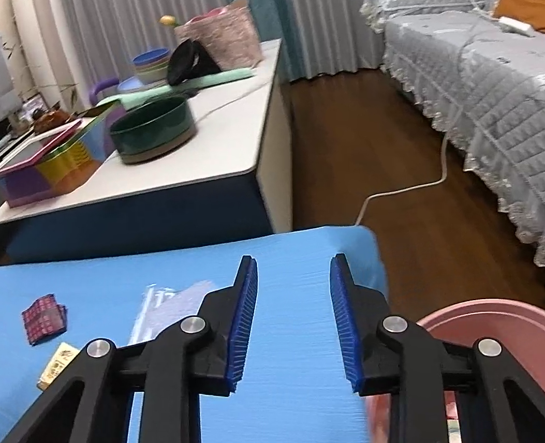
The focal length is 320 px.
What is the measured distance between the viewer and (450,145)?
1.010 m

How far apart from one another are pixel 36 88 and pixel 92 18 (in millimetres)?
669

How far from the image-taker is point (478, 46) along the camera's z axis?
2.024ft

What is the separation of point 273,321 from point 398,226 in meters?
0.589

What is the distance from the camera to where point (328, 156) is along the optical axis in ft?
3.800

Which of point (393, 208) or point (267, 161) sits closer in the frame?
point (267, 161)

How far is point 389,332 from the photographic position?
2.87 inches

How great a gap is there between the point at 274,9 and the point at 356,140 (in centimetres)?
114.7

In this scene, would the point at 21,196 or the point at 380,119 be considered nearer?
the point at 21,196

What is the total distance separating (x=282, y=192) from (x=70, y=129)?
395 millimetres

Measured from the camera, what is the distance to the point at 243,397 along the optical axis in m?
0.251

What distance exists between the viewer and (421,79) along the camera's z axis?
3.287ft

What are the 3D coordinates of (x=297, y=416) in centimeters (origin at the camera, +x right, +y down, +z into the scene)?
(1.8, 16.3, 22.8)

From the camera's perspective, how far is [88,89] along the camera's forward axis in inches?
72.01

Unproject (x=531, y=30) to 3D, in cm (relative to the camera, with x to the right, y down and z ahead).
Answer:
(85.9, -61.2, 64.3)

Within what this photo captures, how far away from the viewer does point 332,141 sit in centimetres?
124.1

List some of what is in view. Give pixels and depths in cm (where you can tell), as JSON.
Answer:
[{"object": "white cable", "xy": [402, 191]}, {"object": "red wrapper", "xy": [44, 318], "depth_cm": 34.2}]
